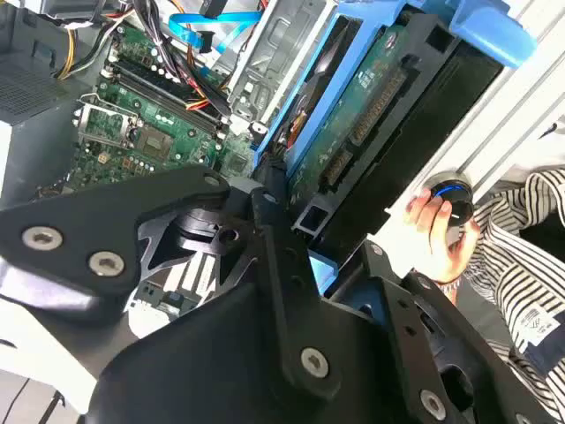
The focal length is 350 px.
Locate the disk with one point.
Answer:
[362,116]

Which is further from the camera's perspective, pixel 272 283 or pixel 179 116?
pixel 179 116

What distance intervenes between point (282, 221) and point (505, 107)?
18.32 inches

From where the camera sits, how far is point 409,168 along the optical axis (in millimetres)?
111

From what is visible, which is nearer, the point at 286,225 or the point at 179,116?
the point at 286,225

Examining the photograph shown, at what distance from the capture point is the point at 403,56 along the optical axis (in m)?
0.10

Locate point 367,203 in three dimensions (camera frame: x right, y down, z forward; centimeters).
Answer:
(2.9, -0.2, 11.9)

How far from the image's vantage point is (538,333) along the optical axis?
24.40 inches

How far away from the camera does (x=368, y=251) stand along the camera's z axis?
117 millimetres

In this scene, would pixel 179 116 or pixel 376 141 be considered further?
pixel 179 116

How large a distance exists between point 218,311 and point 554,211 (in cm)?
81.2

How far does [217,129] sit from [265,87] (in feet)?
0.54

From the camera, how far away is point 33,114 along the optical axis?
1.114 ft

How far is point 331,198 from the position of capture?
0.389 feet

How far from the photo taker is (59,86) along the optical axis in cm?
40.3

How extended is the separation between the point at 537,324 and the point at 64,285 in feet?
2.54

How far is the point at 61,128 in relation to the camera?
407mm

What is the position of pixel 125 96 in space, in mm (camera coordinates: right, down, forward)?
(-193, -142, 435)
